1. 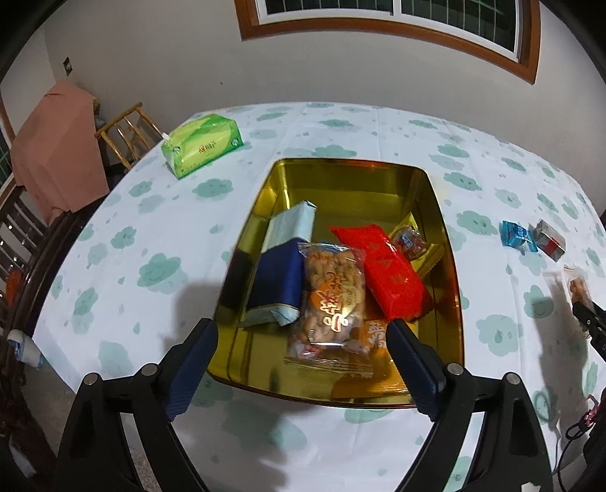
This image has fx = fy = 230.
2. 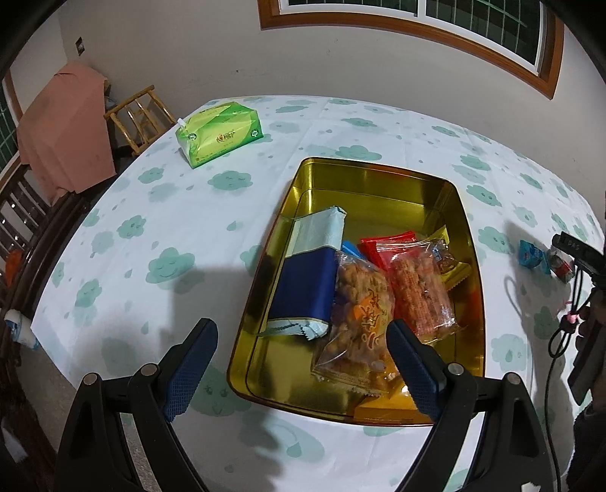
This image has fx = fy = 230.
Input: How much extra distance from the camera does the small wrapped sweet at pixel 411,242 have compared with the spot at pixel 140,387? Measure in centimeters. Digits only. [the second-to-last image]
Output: 14.0
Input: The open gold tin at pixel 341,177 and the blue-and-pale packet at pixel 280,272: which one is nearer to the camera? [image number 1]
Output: blue-and-pale packet
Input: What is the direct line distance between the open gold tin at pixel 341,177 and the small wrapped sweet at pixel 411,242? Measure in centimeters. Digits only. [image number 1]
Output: 11.4
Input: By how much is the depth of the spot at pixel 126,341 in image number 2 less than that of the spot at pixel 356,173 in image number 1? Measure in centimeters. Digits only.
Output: 6.8
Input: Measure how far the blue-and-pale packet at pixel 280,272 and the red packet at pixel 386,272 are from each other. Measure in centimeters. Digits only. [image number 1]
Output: 8.4
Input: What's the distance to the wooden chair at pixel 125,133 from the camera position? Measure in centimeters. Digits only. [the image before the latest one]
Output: 105.0
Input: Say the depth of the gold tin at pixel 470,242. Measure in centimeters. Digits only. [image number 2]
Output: 16.8
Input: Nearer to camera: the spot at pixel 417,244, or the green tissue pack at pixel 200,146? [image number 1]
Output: spot at pixel 417,244
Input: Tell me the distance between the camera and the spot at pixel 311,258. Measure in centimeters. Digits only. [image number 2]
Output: 18.4
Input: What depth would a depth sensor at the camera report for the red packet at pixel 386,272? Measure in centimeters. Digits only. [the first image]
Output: 17.9
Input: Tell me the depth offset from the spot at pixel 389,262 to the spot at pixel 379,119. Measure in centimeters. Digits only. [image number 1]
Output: 21.9
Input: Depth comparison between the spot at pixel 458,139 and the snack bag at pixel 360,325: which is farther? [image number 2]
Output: spot at pixel 458,139
